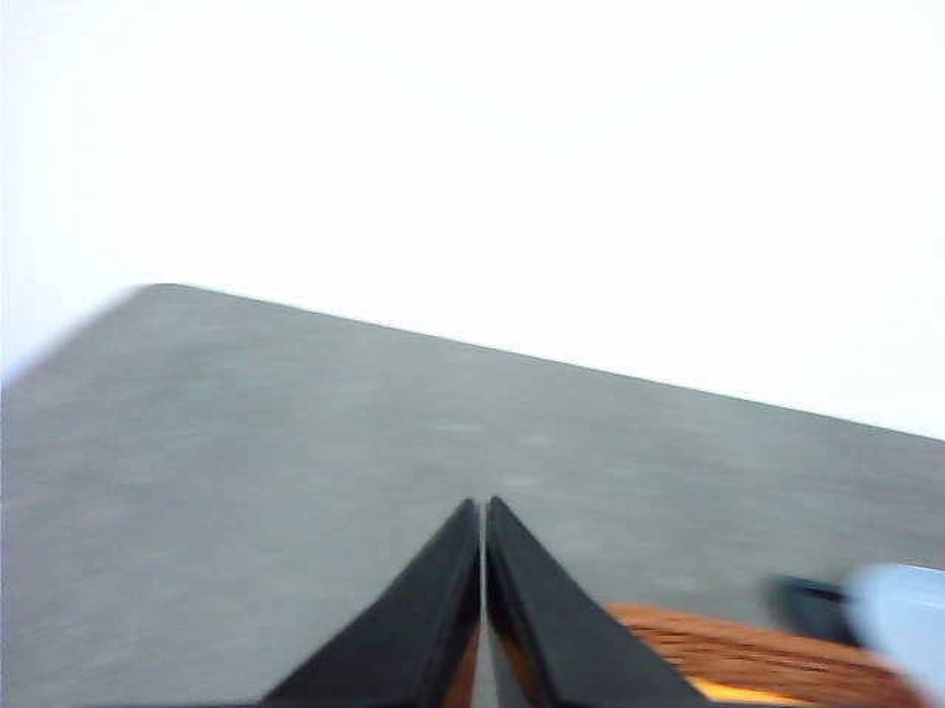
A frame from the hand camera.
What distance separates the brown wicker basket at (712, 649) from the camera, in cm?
37.8
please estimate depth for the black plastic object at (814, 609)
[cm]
50.8
